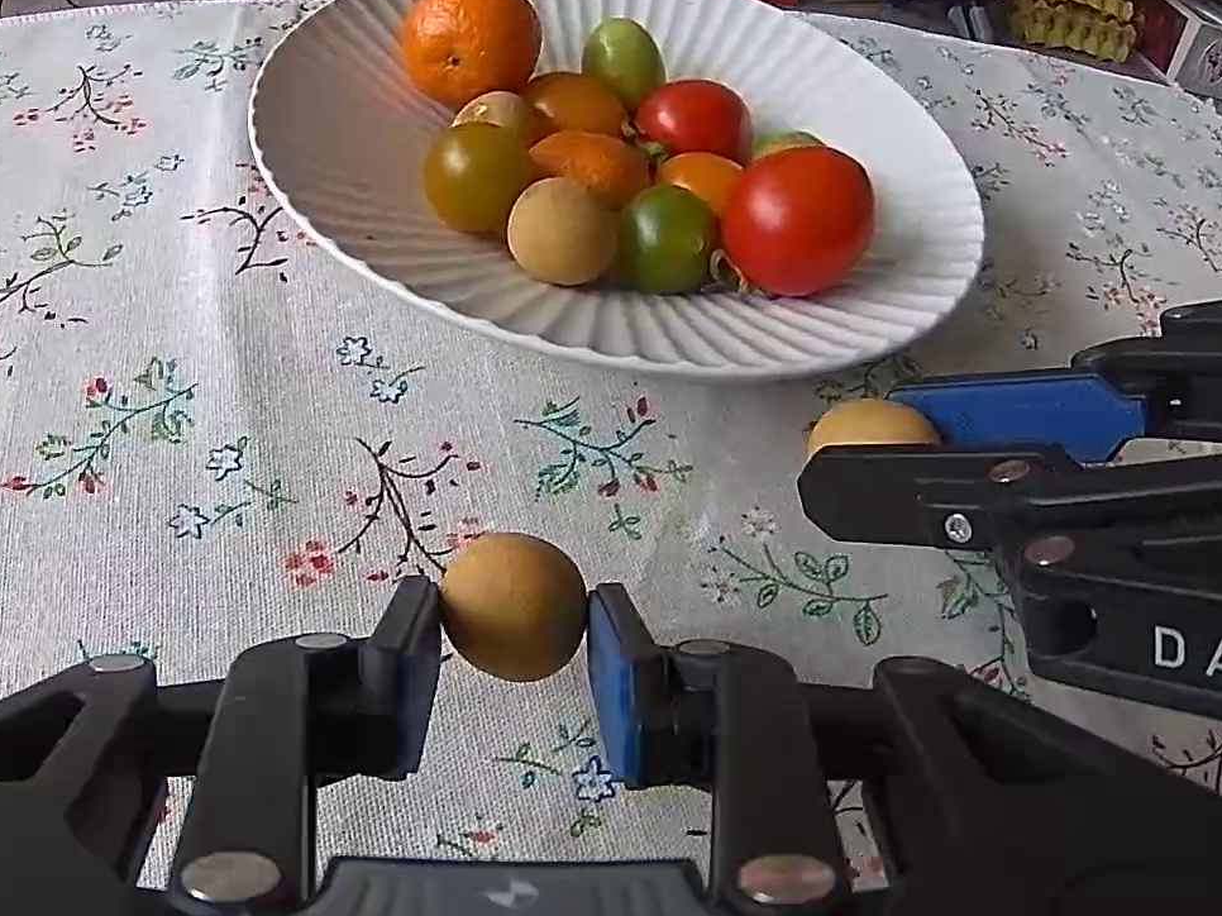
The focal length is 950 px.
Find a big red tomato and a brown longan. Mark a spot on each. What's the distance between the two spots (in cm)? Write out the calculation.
Big red tomato: pixel (796, 220), depth ≈ 21.2 cm
Brown longan: pixel (511, 606), depth ≈ 14.1 cm
Difference in the image plane ≈ 9.8 cm
Depth difference = 21.2 − 14.1 = 7.1 cm
Straight-line distance = √(difference in the image plane² + depth difference²) = √(9.8² + 7.1²) = 12.1 cm
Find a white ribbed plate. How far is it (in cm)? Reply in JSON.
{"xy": [338, 154], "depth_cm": 24.3}
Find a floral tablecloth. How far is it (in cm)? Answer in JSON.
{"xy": [9, 332], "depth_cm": 22.8}
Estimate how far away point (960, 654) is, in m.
0.19
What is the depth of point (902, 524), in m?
0.14
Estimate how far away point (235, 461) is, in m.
0.21
